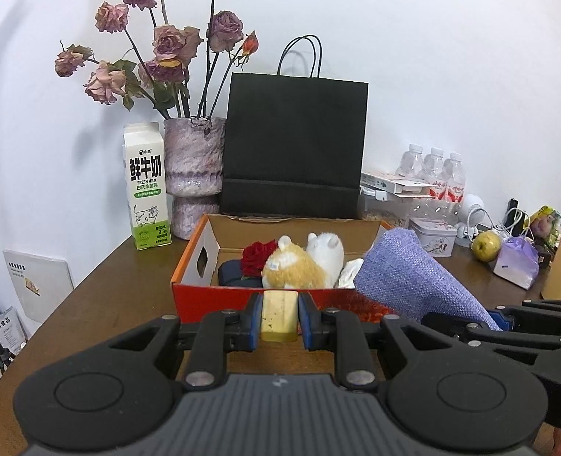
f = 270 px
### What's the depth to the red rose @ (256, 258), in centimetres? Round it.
It's roughly 35cm from the lens.

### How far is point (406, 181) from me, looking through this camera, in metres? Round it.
Approximately 0.49m.

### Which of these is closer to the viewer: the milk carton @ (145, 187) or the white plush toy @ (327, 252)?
The white plush toy is closer.

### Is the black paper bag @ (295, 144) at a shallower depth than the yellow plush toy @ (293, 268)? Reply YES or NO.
NO

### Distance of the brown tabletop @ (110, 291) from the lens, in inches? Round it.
Roughly 13in.

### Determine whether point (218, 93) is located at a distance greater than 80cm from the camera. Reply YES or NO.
NO

